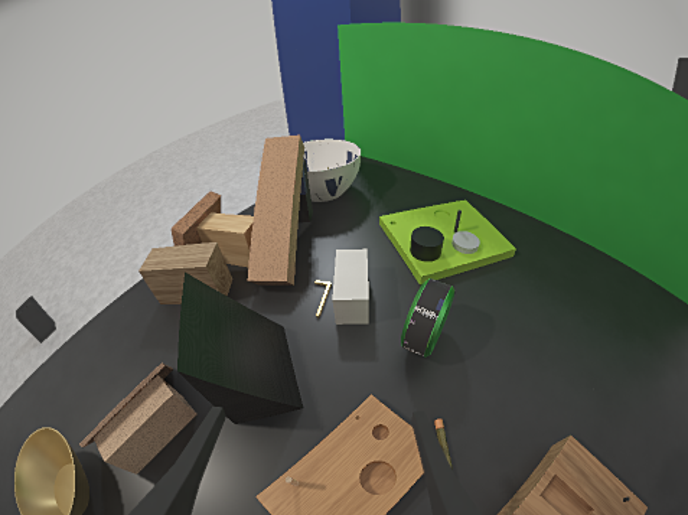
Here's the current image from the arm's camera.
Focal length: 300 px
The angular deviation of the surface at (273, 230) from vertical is 55 degrees.
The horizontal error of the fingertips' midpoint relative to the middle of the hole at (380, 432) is 0.056 m.
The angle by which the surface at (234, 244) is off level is 90 degrees.
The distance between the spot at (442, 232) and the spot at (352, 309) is 0.220 m.
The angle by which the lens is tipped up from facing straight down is 48 degrees.
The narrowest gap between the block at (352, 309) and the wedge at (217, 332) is 0.066 m.
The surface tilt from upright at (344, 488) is 90 degrees.
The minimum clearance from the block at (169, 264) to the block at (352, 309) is 0.166 m.
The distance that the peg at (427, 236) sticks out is 0.029 m.
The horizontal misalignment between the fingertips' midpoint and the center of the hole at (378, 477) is 0.031 m.
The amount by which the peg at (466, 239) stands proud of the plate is 0.010 m.
